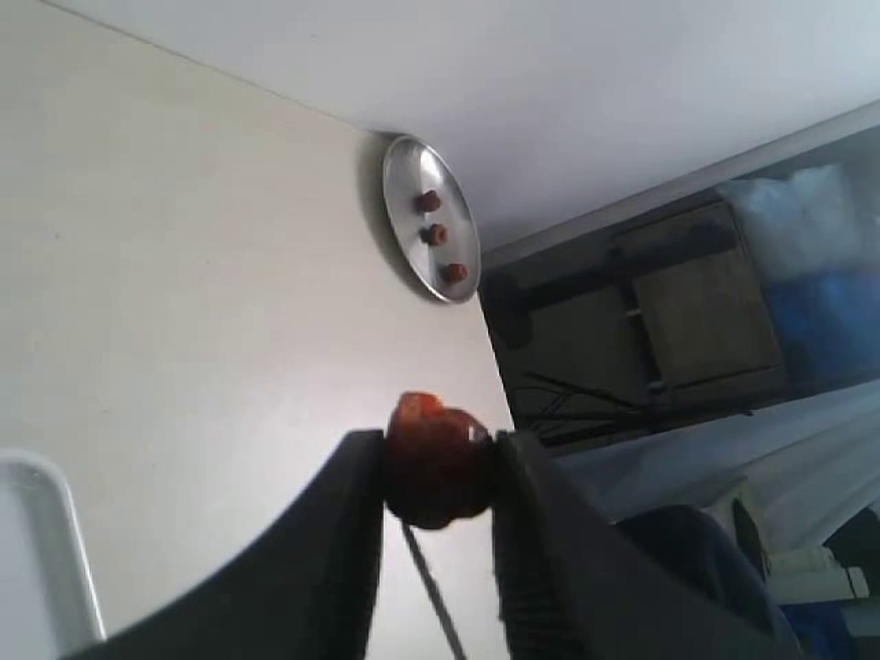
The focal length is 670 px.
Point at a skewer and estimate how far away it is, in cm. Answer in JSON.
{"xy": [429, 585], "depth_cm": 60.3}
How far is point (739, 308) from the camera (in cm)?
342.7
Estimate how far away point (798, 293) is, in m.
3.323
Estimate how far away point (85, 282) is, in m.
0.412
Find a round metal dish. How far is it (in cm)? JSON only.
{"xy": [406, 194], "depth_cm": 78.6}
